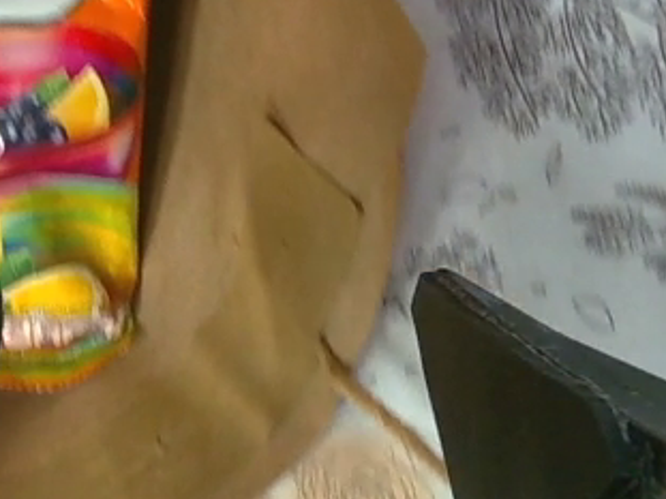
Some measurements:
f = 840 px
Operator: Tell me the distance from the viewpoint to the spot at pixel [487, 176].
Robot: 7.7 inches, roughly.
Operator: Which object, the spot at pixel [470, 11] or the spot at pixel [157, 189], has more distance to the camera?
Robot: The spot at pixel [157, 189] is further.
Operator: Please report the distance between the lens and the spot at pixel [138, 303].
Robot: It's roughly 9.6 inches from the lens.
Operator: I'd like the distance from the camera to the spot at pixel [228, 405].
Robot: 8.5 inches, roughly.
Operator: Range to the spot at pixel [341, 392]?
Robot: The depth is 8.4 inches.
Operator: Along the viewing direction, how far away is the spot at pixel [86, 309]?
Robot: Roughly 8.8 inches.
